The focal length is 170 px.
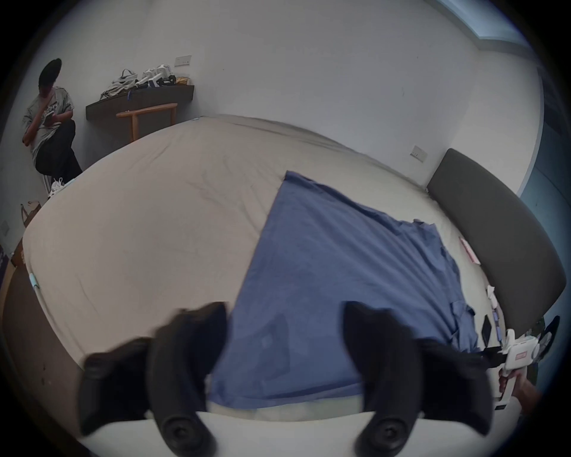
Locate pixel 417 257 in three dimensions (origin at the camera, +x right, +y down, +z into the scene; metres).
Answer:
(0.384, 0.082, 0.391)

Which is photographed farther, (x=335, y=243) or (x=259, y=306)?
(x=335, y=243)

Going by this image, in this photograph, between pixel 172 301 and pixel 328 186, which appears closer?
pixel 172 301

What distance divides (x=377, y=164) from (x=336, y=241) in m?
1.098

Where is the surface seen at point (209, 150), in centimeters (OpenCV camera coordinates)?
(-26.5, -27.7, 51.1)

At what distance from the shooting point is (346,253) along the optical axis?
32.3 cm

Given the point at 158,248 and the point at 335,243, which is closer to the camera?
the point at 158,248

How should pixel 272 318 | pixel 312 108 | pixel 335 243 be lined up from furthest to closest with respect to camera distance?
pixel 312 108
pixel 335 243
pixel 272 318

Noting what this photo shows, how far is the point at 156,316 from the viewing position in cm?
14.9

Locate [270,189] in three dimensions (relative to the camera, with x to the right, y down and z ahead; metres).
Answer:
(-0.037, -0.100, 0.414)

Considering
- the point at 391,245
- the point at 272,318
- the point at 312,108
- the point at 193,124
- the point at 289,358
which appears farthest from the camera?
the point at 312,108

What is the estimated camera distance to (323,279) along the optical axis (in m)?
0.262

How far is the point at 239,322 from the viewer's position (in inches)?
7.13

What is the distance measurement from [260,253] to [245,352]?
149 mm

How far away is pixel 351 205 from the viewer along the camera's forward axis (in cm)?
46.6

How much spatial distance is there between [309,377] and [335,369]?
3.7cm

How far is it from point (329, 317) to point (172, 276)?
229 mm

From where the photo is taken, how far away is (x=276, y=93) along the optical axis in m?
0.985

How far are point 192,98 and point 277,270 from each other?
1.599m

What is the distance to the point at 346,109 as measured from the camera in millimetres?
997

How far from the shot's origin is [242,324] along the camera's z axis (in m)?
0.181

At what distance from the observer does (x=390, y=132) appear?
1035 mm

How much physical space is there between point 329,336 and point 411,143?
61.63 inches
